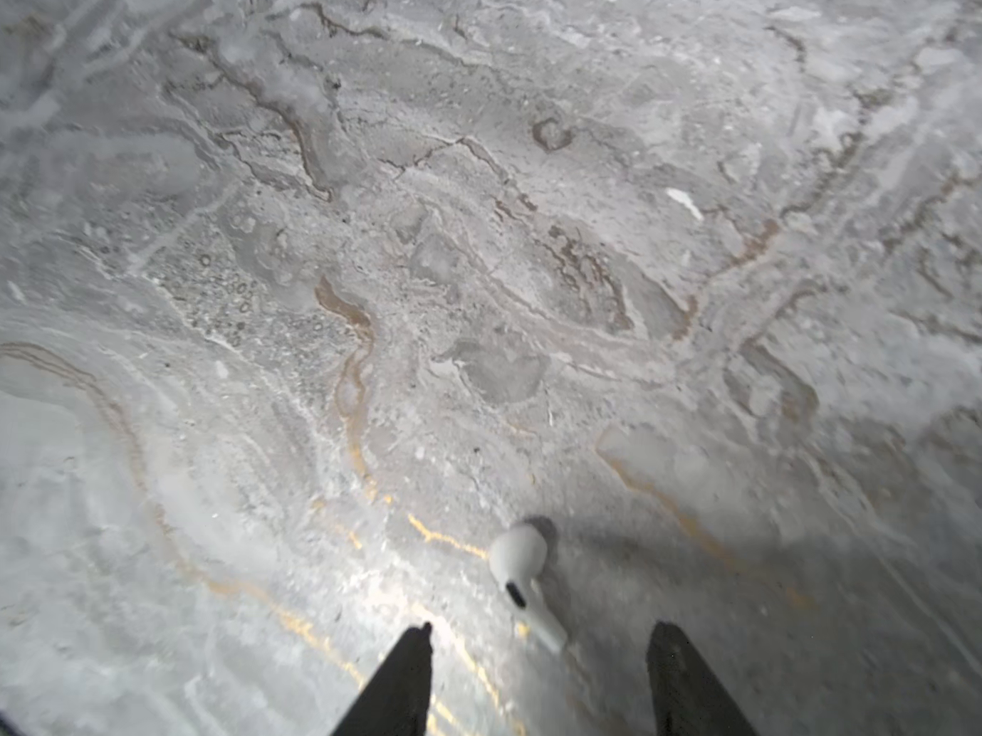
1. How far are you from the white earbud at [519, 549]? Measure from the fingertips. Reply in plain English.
Approximately 4.5 cm.
